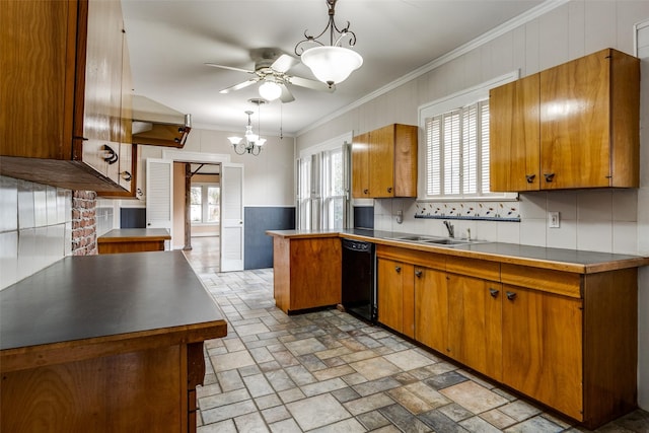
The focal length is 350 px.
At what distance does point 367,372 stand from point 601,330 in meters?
1.50

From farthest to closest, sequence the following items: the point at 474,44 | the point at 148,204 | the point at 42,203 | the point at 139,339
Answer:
the point at 148,204 > the point at 474,44 > the point at 42,203 > the point at 139,339

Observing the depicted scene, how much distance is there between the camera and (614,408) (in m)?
2.03

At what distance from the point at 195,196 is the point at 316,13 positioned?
1115 centimetres

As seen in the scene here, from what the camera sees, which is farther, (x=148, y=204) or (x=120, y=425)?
(x=148, y=204)

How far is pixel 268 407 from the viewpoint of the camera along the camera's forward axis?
2176 millimetres

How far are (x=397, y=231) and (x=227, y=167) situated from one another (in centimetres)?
397

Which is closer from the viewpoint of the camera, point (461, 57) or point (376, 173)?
point (461, 57)

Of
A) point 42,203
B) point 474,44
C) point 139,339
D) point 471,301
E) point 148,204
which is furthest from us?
point 148,204

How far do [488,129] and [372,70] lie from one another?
1545mm

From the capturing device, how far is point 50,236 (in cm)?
187

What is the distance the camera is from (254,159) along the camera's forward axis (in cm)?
714

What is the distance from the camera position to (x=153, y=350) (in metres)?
0.93

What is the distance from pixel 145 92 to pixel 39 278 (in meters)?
4.02

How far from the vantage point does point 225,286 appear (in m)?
5.56

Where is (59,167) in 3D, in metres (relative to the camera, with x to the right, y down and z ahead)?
(-0.78, -0.14, 1.02)

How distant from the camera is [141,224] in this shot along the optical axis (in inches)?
247

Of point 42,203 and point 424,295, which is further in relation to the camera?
point 424,295

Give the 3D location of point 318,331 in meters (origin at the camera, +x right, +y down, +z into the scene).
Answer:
(-0.06, 1.16, 3.51)

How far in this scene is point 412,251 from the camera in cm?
309

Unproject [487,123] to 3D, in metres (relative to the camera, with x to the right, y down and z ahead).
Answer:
(1.47, -0.84, 3.14)

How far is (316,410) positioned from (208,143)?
574cm

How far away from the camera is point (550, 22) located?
8.71ft
